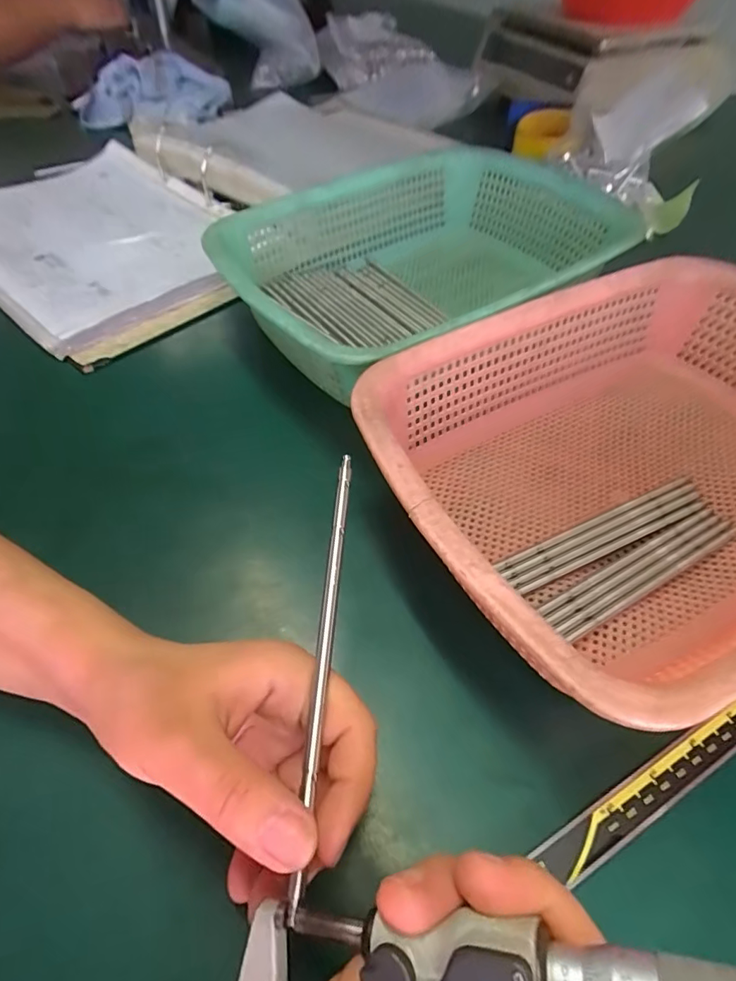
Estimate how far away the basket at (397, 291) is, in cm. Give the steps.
Endpoints: (279, 352), (593, 185)
Actual span ≈ 29.0 cm
Span in pixels = √((593 − 279)² + (352 − 185)²) = 356 px
Focal length ≈ 500 px
Distance from the camera = focal length × actual span ÷ span in pixels = 500 × 29.0 ÷ 356 = 40.7 cm
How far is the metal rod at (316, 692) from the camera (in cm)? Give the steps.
Endpoints: (346, 455), (292, 926)
Actual span ≈ 17.8 cm
Span in pixels = √((346 − 292)² + (926 − 455)²) = 474 px
Distance from the camera = focal length × actual span ÷ span in pixels = 500 × 17.8 ÷ 474 = 18.8 cm
